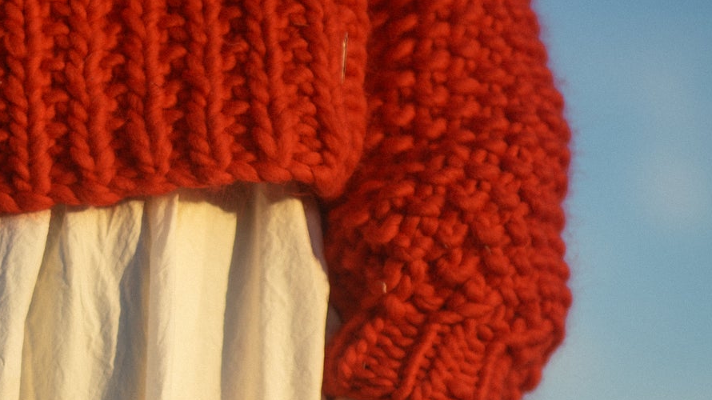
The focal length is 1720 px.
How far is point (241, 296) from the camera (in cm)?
86.8
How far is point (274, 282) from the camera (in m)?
0.854
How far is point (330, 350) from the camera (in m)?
0.863
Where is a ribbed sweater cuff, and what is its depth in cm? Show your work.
Position in the image: (423, 370)
Edge pixels: (328, 344), (518, 398)
Apparent span = √((518 − 328)² + (398 − 344)²) = 198 px
Actual span ≈ 9.6 cm
Depth = focal length × actual span / apparent span = 1720 × 9.6 / 198 = 83.4 cm
